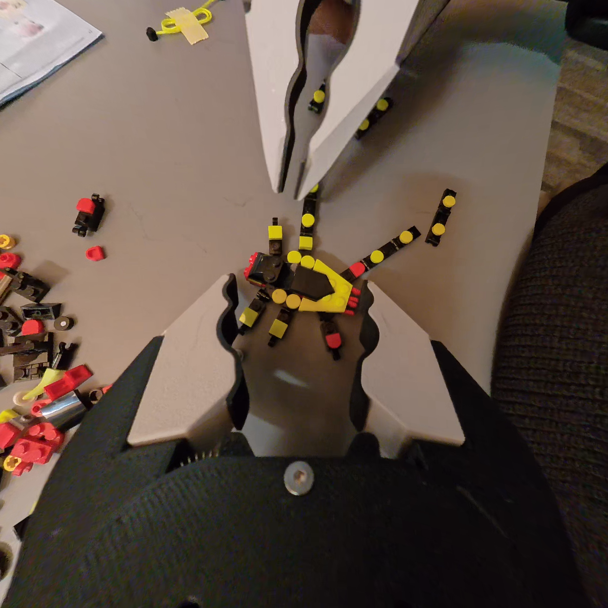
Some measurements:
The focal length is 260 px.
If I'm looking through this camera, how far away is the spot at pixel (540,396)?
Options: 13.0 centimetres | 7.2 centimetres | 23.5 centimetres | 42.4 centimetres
13.0 centimetres
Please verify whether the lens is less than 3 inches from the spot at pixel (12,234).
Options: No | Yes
No
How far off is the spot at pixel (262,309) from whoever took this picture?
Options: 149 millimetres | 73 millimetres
149 millimetres
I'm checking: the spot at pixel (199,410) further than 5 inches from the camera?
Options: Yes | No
No
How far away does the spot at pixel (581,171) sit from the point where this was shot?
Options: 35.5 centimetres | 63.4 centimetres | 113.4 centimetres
113.4 centimetres
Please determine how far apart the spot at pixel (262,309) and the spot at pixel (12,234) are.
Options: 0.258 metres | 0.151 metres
0.151 metres
